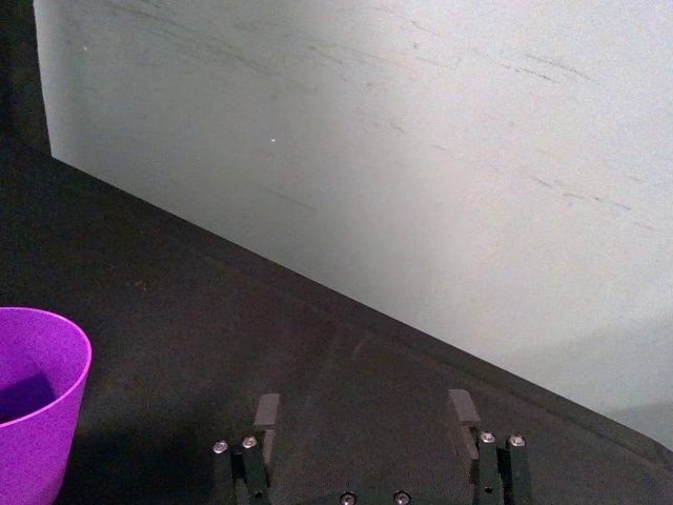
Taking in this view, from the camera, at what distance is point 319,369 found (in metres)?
0.325

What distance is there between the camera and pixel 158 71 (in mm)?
725

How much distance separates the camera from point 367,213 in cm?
69.7

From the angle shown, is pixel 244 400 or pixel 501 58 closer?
pixel 244 400

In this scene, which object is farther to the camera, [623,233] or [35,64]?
[35,64]

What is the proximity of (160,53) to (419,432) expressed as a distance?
728mm

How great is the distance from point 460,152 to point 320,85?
239 mm

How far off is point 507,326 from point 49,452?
2.184ft

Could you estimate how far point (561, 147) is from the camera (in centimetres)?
57.4

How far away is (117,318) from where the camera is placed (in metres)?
0.311

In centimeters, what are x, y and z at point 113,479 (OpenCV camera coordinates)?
(-12.1, 12.3, 22.3)

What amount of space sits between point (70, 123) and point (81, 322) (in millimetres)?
708

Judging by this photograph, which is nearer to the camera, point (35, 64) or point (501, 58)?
point (501, 58)

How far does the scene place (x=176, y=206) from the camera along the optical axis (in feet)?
2.690

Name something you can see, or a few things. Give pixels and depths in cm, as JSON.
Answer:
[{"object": "cup", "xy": [37, 400], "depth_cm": 19.6}]

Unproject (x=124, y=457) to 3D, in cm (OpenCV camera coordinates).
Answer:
(-12.0, 11.6, 23.4)

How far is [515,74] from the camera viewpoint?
22.01 inches

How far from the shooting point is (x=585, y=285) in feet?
2.066
